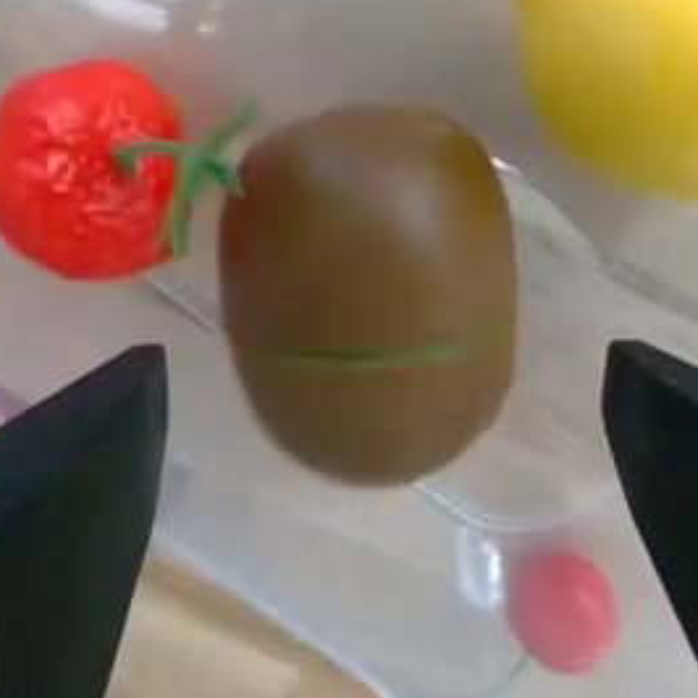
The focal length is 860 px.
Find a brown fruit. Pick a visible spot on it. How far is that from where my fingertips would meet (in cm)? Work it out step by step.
Where the fingertips would meet: pixel (397, 376), depth ~ 10.9 cm
Brown fruit: pixel (368, 284), depth ~ 12.5 cm
Ahead = object depth - fingertip depth = 12.5 - 10.9 = 1.6 cm
Right of the fingertips ~ -0.3 cm
Down from the fingertips ~ -1.1 cm
Total distance = sqrt(ahead**2 + right**2 + down**2) = sqrt(1.6**2 + (-0.3)**2 + (-1.1)**2) = 2.0 cm
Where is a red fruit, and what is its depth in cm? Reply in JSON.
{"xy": [82, 166], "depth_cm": 14.0}
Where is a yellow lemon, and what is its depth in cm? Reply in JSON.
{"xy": [675, 48], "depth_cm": 12.3}
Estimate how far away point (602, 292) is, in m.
0.189
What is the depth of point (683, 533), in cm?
8.8
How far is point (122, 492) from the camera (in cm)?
8.7
